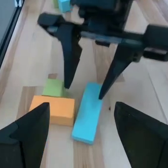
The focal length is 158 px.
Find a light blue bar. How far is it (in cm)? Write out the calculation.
Pixel: (86, 112)
Edges: (78, 109), (99, 115)
Apparent size = sqrt((99 - 78)^2 + (115 - 109)^2) = 22 px
Real size: about 2.9 cm
Depth = focal length * real size / apparent size = 158 * 2.9 / 22 = 20.8 cm
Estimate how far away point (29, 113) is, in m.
0.09
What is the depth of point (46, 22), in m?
0.22
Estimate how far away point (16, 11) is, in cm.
44.0
